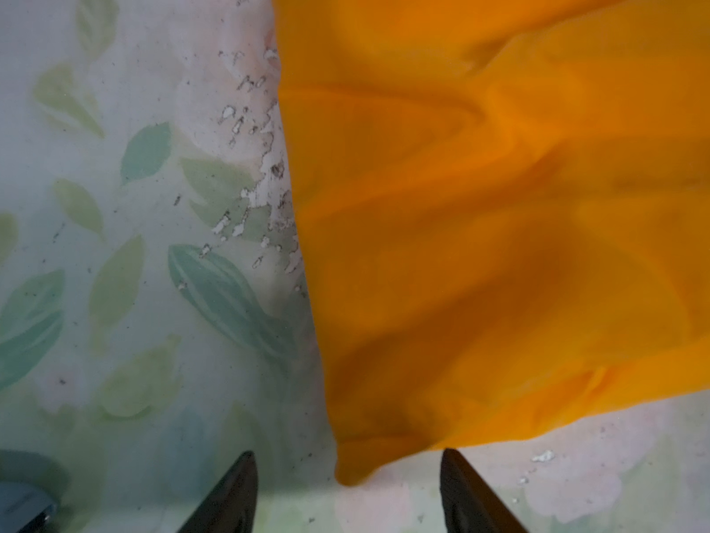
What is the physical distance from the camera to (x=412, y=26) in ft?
0.358

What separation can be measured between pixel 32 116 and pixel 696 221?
247 mm

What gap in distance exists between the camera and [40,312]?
11.1 centimetres

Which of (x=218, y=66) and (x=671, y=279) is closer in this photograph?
(x=671, y=279)

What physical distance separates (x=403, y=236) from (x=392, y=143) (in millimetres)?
31

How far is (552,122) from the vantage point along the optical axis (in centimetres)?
11.7

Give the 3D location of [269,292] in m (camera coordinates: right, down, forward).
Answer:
(-0.036, 0.010, 0.123)

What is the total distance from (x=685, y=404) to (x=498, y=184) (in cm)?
15.1

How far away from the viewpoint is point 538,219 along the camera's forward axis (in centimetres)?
10.6

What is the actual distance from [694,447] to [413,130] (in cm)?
20.2

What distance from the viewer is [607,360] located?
0.330 feet

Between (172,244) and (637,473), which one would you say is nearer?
(172,244)

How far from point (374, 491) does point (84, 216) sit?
0.157 metres

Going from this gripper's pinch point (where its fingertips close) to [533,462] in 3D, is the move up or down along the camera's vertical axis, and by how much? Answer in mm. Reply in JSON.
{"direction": "down", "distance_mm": 27}

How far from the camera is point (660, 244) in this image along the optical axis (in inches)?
4.16

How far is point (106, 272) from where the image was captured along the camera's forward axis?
11.5 centimetres

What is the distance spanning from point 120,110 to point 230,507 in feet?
0.453

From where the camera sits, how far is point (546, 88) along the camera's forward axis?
11.6 cm

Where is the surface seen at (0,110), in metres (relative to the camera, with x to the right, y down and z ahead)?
(-0.134, -0.055, 0.114)

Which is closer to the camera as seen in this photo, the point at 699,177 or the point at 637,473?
the point at 699,177

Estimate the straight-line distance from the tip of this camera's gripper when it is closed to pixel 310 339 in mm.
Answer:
47

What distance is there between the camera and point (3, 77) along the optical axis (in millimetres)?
115

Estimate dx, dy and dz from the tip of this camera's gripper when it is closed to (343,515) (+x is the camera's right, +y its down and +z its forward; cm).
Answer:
(-0.2, 4.1, 3.0)

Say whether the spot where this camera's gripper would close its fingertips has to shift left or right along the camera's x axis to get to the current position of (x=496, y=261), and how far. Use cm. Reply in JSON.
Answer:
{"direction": "right", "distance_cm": 5.1}

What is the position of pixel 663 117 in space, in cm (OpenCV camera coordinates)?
(11.8, -5.3, 12.2)
